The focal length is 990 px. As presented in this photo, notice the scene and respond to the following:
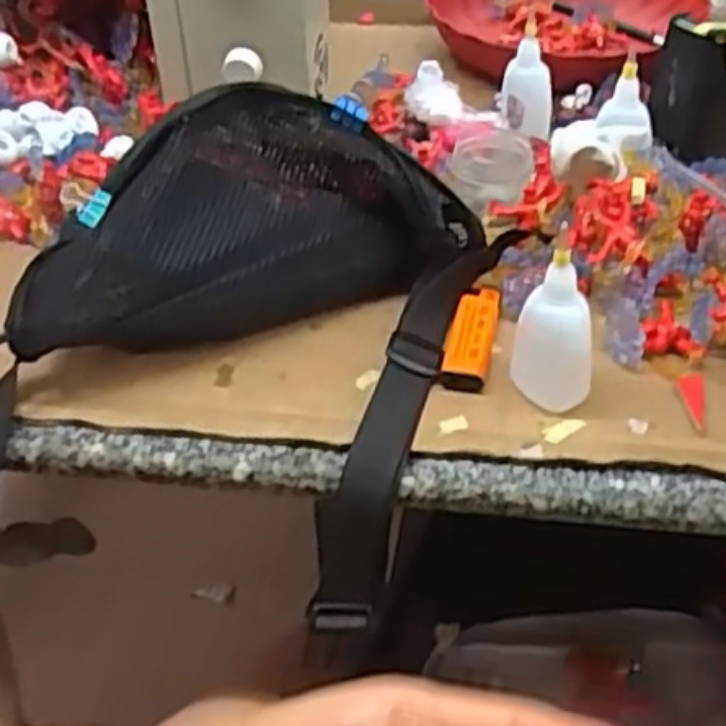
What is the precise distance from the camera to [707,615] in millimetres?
682

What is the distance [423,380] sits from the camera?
529mm

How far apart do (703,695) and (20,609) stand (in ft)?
1.393

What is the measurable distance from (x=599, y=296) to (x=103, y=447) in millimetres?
284

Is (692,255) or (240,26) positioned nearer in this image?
(692,255)

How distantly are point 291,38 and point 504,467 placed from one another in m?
0.366

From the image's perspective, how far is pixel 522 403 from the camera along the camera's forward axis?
0.518 metres

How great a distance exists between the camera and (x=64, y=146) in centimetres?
72.3

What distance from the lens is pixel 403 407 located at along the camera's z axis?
0.523 m

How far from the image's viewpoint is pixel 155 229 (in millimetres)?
543

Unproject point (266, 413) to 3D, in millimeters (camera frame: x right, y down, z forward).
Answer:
(-48, 25, 526)

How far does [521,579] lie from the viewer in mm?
738

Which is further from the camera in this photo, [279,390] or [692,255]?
[692,255]

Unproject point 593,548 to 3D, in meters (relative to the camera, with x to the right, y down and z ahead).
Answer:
(0.170, 0.135, 0.730)

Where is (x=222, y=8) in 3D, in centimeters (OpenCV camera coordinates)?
(-9.8, -24.7, 67.7)

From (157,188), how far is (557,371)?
239 mm

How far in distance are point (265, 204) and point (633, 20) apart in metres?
0.532

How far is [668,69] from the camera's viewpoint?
26.35 inches

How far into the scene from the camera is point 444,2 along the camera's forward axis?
38.09 inches

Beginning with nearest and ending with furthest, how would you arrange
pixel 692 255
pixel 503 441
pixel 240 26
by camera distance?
1. pixel 503 441
2. pixel 692 255
3. pixel 240 26

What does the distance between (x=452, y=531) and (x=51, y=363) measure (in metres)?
0.348

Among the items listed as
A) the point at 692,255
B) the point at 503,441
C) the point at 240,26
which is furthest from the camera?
the point at 240,26
